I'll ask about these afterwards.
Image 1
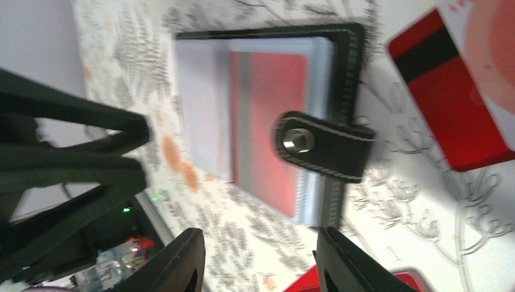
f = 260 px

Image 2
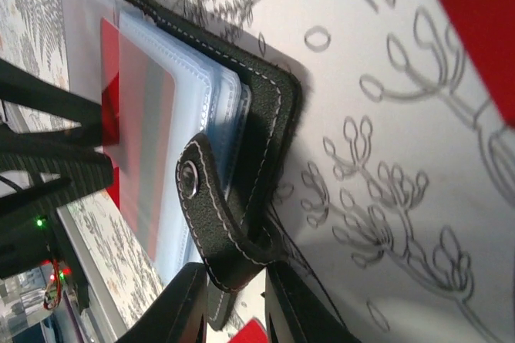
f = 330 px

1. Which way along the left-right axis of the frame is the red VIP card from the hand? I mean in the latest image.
left
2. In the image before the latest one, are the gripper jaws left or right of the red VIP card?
left
